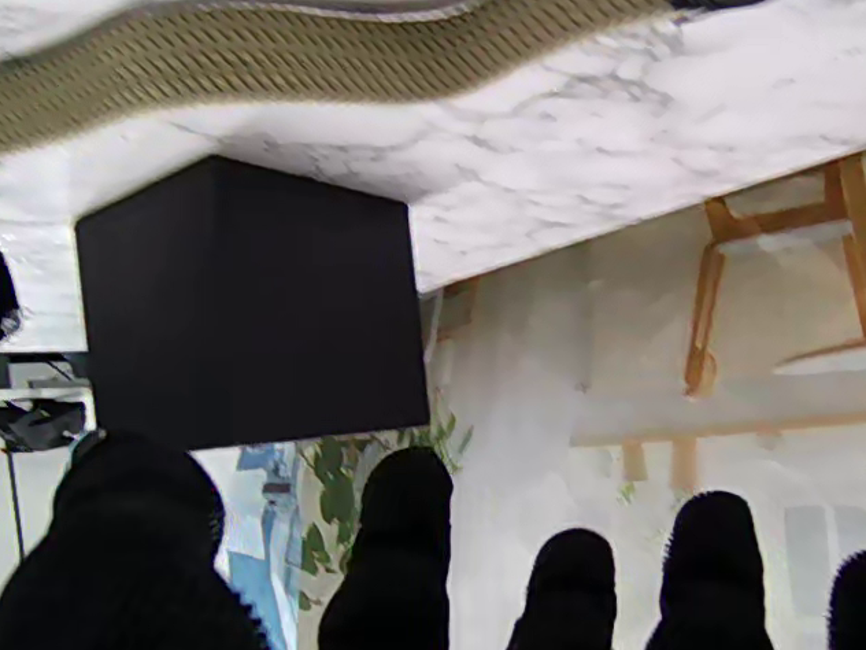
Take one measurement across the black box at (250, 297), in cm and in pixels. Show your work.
Physical size ≈ 19.4 cm
Endpoints: (85, 314), (413, 282)
Size in pixels = √((413 - 85)² + (314 - 282)²) = 330 px
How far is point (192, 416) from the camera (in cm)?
39.1
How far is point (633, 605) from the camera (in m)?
0.739
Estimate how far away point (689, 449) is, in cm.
71.9
